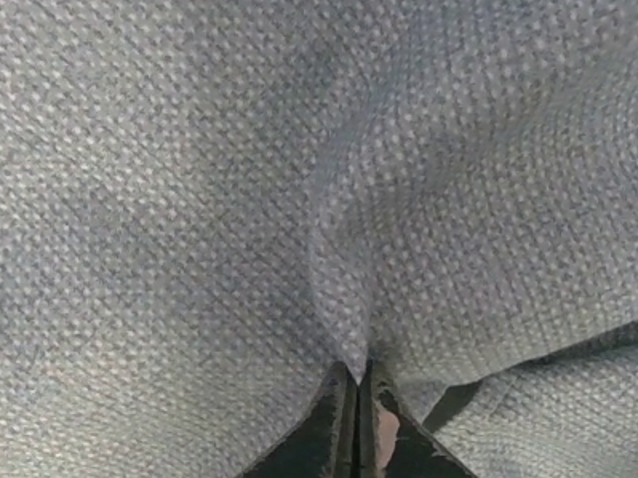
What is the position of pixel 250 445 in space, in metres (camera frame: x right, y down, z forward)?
(-0.015, 0.046, 0.151)

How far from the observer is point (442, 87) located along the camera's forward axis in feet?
0.40

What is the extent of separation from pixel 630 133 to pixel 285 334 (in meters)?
0.08

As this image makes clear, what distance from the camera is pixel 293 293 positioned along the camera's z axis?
0.14 metres

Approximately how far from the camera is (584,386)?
0.15 metres

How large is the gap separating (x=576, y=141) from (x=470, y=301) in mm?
38

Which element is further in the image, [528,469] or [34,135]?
[528,469]

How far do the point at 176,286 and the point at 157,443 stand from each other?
36 millimetres

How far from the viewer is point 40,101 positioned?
12.8 cm

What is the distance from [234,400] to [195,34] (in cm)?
7.4

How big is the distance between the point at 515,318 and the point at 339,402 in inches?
1.83

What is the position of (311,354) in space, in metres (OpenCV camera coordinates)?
(-0.002, 0.025, 0.147)

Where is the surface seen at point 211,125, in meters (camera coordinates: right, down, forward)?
(-0.020, -0.021, 0.132)

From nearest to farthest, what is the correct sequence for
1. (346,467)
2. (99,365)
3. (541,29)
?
(346,467) < (541,29) < (99,365)

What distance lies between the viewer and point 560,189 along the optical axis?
0.14 meters

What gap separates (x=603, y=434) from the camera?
5.98 inches

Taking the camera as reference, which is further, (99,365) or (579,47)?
(99,365)

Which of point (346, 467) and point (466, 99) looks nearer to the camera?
point (346, 467)

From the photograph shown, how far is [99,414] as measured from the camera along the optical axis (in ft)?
0.48

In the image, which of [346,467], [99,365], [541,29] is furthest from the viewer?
[99,365]

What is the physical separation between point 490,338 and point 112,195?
80mm

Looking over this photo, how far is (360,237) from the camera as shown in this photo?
134mm

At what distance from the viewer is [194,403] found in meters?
0.15
